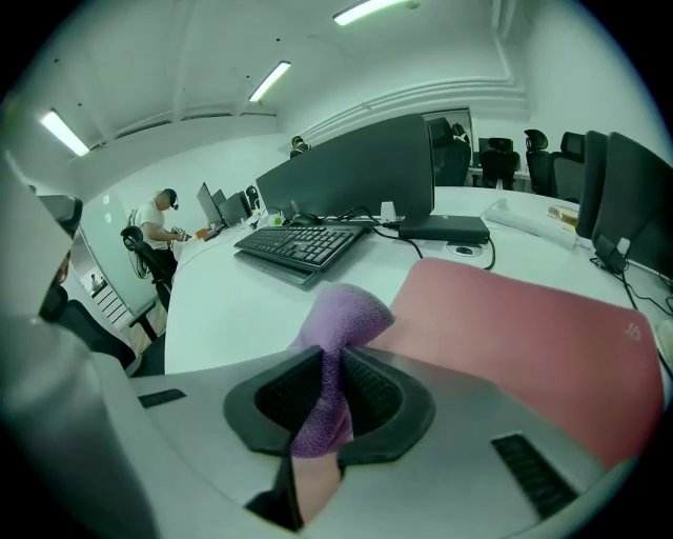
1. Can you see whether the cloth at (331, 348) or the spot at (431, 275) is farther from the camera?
the spot at (431, 275)
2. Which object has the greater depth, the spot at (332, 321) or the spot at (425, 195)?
the spot at (425, 195)
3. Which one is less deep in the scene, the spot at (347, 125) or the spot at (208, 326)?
the spot at (208, 326)
